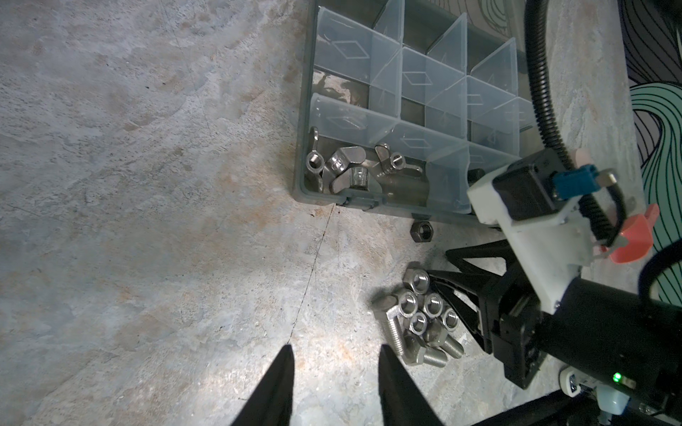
the point at (131, 137) distance from lens:
177 millimetres
the point at (590, 38) distance from lens:
441 millimetres
the point at (302, 213) distance from lens:
218 millimetres
the point at (271, 173) distance from lens:
211 millimetres
the point at (478, 342) distance from lens:
205 millimetres
the point at (373, 241) distance from lens:
242 millimetres
the point at (444, 325) depth estimate:
241 millimetres
